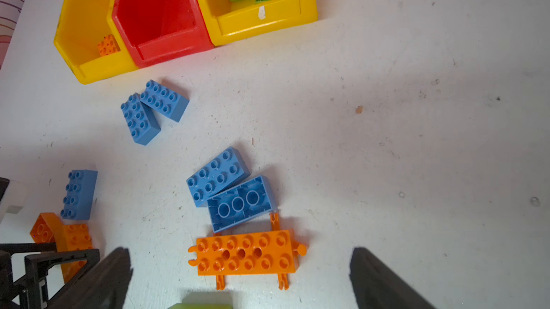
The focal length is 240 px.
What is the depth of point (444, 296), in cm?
17.4
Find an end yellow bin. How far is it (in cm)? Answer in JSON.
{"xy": [84, 24], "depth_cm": 38.9}
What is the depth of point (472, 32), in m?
0.21
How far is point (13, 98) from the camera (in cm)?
50.9
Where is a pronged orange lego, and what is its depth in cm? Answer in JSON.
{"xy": [254, 253], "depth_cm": 21.6}
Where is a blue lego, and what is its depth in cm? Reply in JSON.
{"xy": [226, 171], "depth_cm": 24.9}
